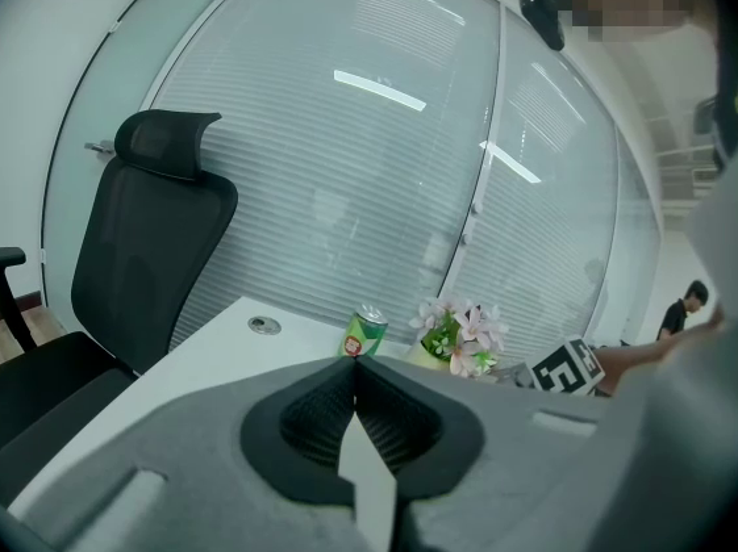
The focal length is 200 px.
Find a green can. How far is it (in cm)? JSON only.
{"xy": [366, 327], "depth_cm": 31.8}
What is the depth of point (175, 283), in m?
0.32
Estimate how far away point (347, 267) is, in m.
0.53
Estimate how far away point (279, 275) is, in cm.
51.2
